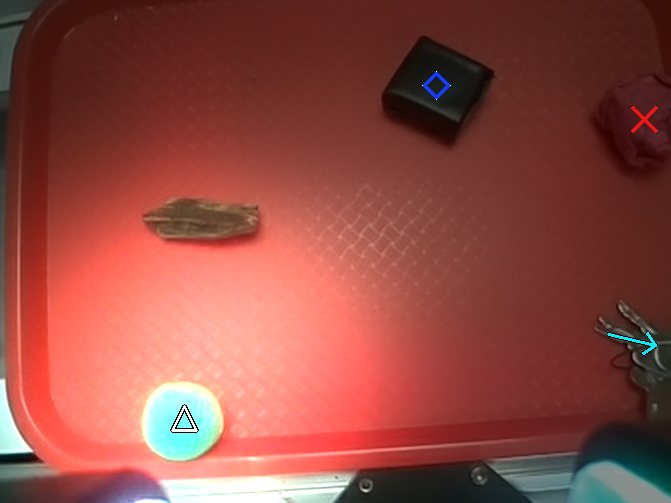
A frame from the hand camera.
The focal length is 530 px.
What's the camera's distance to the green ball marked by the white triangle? Approx. 268 millimetres.
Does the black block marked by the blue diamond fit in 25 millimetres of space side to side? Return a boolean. False
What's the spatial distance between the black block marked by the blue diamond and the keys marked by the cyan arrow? Approx. 190 millimetres.
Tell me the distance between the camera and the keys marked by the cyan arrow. Approx. 291 millimetres.
